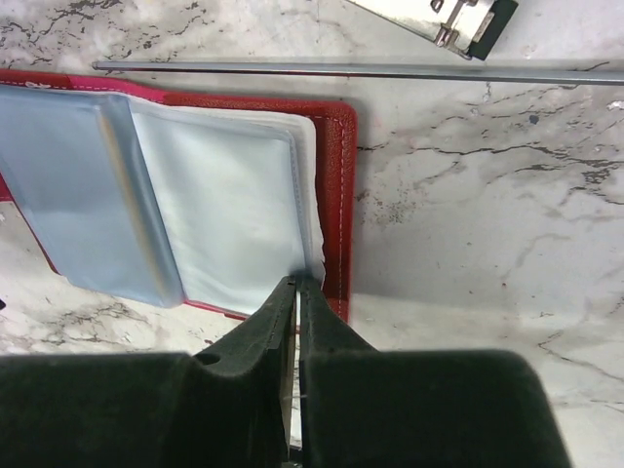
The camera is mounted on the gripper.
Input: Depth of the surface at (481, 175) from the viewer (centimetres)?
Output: 10.7
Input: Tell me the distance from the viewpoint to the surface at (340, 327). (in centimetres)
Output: 9.5
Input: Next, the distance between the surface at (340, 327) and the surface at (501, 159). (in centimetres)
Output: 6.2
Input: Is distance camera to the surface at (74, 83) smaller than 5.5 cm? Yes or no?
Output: no
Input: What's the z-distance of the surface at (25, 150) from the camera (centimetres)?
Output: 14.6
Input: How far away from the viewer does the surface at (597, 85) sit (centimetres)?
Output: 8.6
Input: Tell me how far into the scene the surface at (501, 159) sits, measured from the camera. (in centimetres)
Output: 10.3
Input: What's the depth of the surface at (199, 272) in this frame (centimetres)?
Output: 16.3
